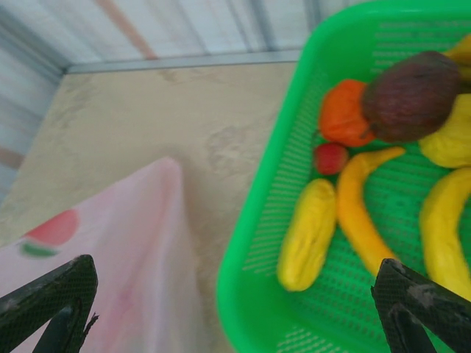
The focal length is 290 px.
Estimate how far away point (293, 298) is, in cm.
31.8
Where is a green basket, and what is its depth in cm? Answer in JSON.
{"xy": [333, 316], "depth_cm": 29.8}
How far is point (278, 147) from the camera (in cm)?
29.2
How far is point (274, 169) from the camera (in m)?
0.291
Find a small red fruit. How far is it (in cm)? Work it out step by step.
Pixel: (331, 154)
Opposite edges: (313, 158), (347, 158)
Size in pixels = 347 - 313 = 34 px
Real size ≈ 3.8 cm
Depth = focal length * real size / size in pixels = 290 * 3.8 / 34 = 32.4 cm
